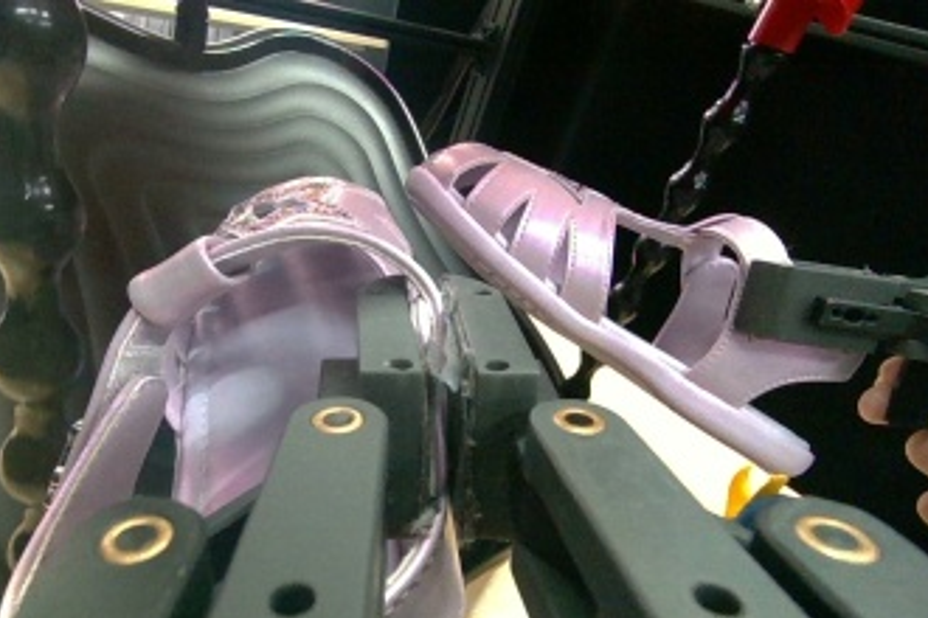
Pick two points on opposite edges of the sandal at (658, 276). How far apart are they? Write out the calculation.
Real size ≈ 14.2 cm
Endpoints: (463, 146), (814, 380)
Apparent size = √((814 - 463)² + (380 - 146)²) = 422 px
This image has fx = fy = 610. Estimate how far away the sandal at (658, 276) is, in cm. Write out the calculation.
Distance = focal length × real size / apparent size = 610 × 14.2 / 422 = 20.5 cm
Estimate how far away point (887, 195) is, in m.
0.985
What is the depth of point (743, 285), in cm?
19.5
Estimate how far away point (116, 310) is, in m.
0.229
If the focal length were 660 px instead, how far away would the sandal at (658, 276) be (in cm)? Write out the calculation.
Distance = focal length × real size / apparent size = 660 × 14.2 / 422 = 22.2 cm
